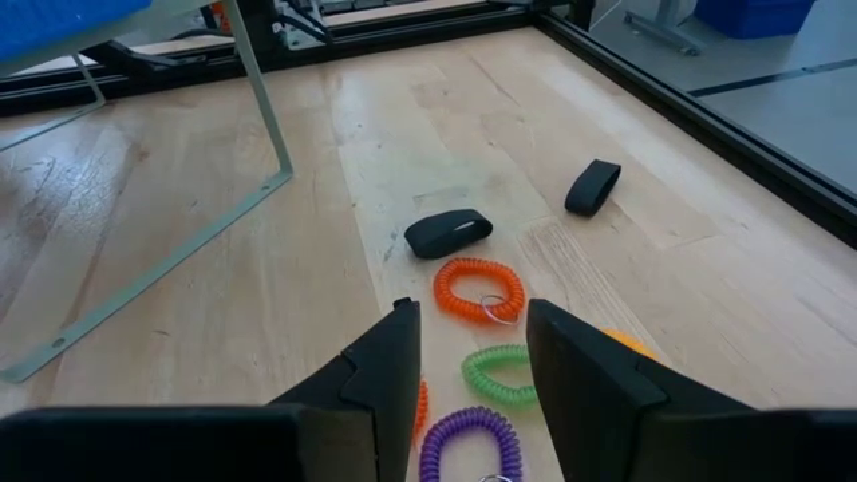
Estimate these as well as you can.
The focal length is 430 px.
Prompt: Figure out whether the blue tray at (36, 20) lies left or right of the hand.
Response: From what I can see, left.

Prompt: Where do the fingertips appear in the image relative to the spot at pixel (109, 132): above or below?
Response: The fingertips appear below the spot at pixel (109, 132) in the image.

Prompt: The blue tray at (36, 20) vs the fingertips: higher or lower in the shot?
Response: In the shot, the blue tray at (36, 20) appears higher than the fingertips.

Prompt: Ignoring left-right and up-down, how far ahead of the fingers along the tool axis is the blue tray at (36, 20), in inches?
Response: Approx. 4.3 in.

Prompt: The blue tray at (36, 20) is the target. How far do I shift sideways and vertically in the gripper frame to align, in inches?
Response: You'd move 7.1 in to the left and 3.2 in up.

